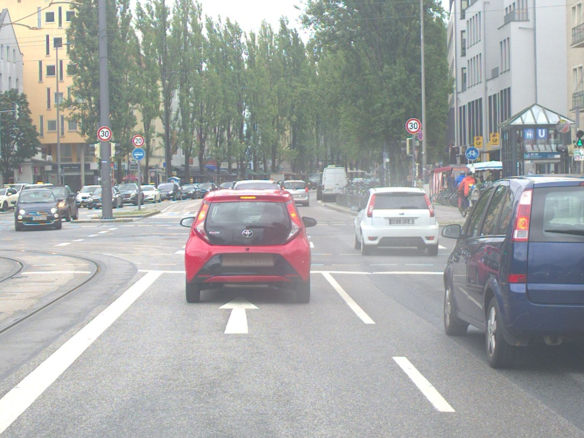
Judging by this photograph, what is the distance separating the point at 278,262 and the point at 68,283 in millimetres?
5231

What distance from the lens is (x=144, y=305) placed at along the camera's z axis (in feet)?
58.2

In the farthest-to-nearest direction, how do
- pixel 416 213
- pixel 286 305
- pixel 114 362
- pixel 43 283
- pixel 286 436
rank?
1. pixel 416 213
2. pixel 43 283
3. pixel 286 305
4. pixel 114 362
5. pixel 286 436

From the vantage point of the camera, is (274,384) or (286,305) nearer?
(274,384)

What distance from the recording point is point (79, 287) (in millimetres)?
20717

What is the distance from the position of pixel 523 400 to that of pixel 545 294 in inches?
40.9

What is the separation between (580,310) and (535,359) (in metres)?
0.50

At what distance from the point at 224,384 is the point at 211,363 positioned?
1.19m

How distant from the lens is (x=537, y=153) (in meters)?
54.3

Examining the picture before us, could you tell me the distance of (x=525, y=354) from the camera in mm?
11133

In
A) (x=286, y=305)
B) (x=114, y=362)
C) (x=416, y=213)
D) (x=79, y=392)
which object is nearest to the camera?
(x=79, y=392)

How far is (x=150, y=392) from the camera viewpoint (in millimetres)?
10472

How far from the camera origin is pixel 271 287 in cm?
1773

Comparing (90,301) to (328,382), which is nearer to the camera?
(328,382)

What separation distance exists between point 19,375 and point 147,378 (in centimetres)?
100

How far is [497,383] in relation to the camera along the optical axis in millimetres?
11093

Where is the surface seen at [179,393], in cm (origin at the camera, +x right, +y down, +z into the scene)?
(-81, 125, 1032)

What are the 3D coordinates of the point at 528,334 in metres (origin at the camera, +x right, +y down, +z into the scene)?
(1.83, 0.89, 11.09)

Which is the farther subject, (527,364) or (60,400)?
(527,364)

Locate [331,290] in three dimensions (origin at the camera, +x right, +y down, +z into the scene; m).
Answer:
(0.56, 1.01, 20.28)

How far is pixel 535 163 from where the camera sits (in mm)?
54222

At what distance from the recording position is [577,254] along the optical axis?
1092 cm

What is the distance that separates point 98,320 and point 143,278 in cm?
683
